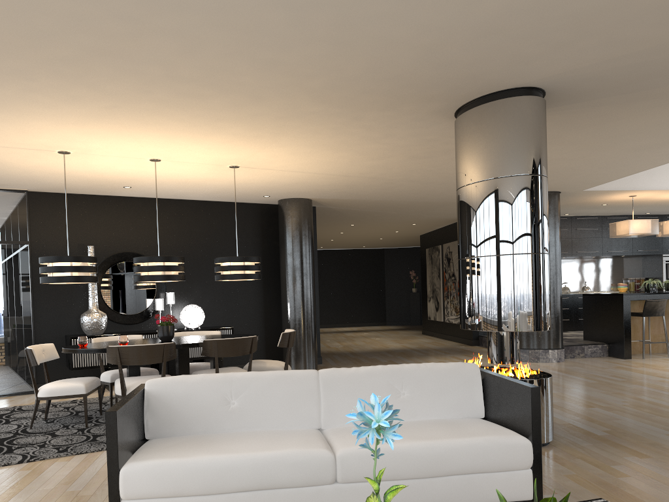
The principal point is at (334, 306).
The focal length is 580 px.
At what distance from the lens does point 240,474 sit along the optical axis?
2.59 meters

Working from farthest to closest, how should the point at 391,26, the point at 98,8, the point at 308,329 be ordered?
1. the point at 308,329
2. the point at 391,26
3. the point at 98,8

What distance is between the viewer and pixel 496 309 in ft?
14.7

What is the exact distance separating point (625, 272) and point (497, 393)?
39.0 ft

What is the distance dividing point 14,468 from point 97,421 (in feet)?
4.86

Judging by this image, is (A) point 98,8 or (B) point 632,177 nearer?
(A) point 98,8

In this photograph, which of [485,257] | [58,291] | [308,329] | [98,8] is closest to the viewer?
[98,8]

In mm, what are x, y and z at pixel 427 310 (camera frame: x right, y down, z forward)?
(2493, 103, 15441)

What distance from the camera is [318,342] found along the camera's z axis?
1001 cm

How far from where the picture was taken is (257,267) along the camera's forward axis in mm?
6606

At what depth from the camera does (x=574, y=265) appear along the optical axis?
43.5 feet

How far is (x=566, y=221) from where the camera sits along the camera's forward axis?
12.5m

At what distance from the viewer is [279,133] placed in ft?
17.7

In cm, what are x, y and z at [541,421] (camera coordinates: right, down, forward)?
(158, 88, 440)

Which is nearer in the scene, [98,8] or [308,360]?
[98,8]

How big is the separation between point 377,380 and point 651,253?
11.7 metres

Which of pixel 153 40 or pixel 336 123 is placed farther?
pixel 336 123

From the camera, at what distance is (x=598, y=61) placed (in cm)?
388

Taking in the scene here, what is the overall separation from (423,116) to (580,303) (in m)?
9.00

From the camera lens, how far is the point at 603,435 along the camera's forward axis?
4.71 metres

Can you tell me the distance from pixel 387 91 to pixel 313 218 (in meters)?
5.66

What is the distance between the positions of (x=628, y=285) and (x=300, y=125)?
11.0 metres

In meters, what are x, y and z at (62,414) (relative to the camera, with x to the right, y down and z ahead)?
(-2.94, 1.16, 6.24)
